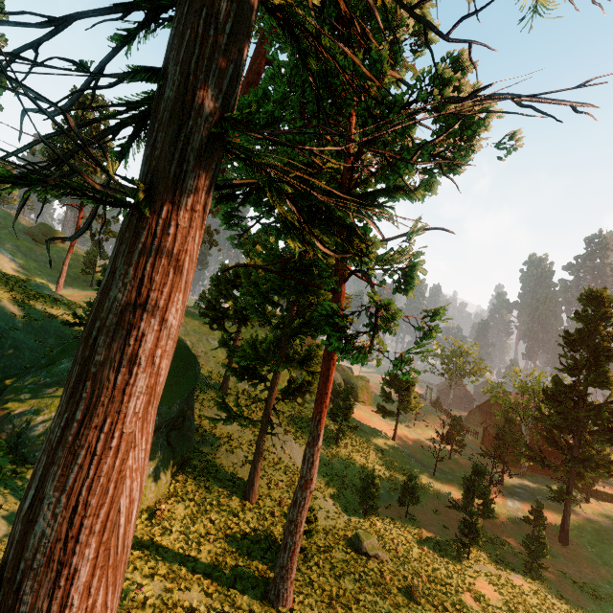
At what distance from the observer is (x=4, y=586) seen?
4195 millimetres

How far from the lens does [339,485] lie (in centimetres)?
2664

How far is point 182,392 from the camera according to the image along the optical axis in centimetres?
1805

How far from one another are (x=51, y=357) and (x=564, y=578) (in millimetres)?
40868

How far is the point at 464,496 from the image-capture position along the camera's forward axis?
27625 mm

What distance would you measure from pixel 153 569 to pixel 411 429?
47.5 meters

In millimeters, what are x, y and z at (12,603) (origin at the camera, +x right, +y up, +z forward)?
(-3936, -3987, 4109)

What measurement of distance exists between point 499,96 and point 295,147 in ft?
8.82

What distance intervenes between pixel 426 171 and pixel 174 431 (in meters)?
18.0

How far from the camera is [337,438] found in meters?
32.4

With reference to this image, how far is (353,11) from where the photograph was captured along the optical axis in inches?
454

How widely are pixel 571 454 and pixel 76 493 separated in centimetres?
3777

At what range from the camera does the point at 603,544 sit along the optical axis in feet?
97.7

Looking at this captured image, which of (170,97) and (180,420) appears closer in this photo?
(170,97)

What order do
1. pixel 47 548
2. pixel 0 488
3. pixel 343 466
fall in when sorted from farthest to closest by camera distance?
pixel 343 466, pixel 0 488, pixel 47 548

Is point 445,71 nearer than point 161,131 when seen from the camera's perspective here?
No

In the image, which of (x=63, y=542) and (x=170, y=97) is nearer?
(x=63, y=542)

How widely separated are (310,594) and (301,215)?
15.9 metres

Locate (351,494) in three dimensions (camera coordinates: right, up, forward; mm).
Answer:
(3810, -16100, 26219)

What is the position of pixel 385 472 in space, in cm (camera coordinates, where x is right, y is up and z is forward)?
(823, -1732, 3194)

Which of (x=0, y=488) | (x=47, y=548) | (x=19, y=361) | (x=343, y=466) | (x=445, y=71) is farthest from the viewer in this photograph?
(x=343, y=466)

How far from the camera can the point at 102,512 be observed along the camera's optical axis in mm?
4500

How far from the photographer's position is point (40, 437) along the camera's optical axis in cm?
1313
